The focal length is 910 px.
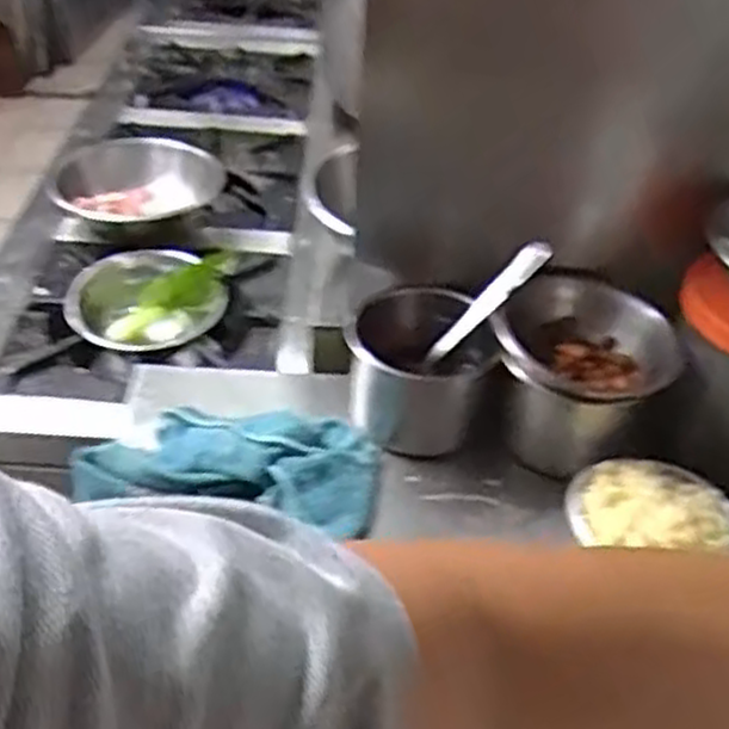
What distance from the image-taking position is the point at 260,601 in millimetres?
205

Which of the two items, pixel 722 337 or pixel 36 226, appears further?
pixel 36 226

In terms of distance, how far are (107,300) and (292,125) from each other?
0.53 metres

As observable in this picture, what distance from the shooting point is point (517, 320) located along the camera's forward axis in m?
0.75

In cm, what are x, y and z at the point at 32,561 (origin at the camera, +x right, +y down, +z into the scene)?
(-6.2, 3.7, 16.8)

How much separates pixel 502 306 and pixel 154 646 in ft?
1.95

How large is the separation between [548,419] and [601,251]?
0.19 meters

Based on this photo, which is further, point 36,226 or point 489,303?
point 36,226

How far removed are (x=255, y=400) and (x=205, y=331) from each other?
29.0 centimetres

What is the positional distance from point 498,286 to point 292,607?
0.57 meters

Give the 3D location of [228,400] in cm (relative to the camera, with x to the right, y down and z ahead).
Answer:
(-11.6, 3.0, 77.0)

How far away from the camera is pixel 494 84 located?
47.03 inches

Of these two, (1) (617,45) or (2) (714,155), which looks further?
(1) (617,45)

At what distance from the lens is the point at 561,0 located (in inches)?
44.38

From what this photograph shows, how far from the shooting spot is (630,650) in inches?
10.56

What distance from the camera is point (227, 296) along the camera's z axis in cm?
105.2

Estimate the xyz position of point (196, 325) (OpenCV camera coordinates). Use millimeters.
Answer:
(-193, -45, 1035)

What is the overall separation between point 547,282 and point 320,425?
217 millimetres

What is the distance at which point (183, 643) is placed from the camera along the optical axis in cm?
18.2

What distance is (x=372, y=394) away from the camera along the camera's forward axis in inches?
28.60

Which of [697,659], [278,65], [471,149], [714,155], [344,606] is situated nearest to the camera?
[344,606]

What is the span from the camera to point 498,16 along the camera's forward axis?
1.09 m

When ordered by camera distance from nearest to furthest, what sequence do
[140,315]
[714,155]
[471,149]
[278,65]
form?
[714,155]
[140,315]
[471,149]
[278,65]
